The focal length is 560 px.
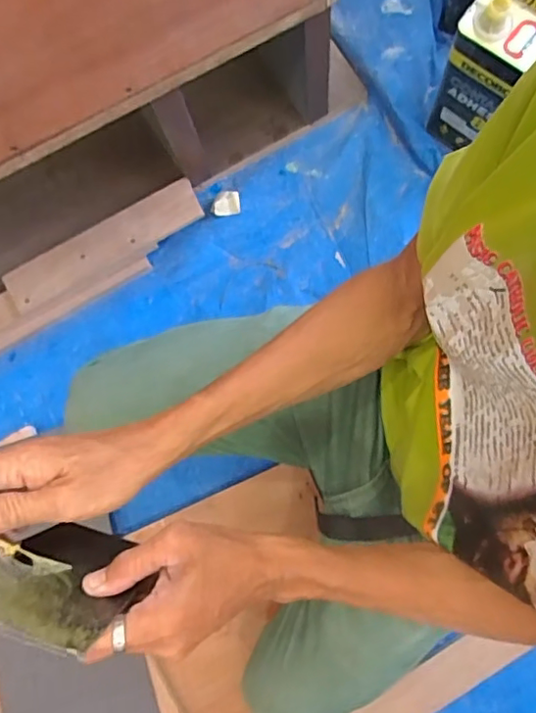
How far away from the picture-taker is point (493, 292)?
332mm

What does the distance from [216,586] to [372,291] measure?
9.85 inches

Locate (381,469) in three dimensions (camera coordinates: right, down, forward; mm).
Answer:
(114, 111, 548)

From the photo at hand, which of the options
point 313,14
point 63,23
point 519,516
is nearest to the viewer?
point 519,516

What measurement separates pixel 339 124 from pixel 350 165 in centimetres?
7.8

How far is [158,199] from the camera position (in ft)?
2.988

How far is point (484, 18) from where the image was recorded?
72.6 centimetres

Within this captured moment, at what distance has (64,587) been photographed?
1.237 ft

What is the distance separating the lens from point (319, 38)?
2.516ft

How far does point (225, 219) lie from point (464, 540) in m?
0.674

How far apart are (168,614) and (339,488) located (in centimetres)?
25.3

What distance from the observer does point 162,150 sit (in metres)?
0.962

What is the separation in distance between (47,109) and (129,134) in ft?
1.080

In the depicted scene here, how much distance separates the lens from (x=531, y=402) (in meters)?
0.334

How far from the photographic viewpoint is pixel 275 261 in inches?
36.91

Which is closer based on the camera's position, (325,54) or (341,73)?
(325,54)

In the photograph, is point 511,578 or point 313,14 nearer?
point 511,578

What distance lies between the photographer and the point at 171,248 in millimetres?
938

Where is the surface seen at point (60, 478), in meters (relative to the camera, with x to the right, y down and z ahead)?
(-0.125, 0.074, 0.366)

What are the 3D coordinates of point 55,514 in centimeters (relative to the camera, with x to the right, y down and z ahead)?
(-12.7, 9.6, 36.5)

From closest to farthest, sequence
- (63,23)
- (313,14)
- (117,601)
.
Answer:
1. (117,601)
2. (63,23)
3. (313,14)

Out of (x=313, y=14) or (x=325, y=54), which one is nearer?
(x=313, y=14)

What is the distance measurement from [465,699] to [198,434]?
679 mm
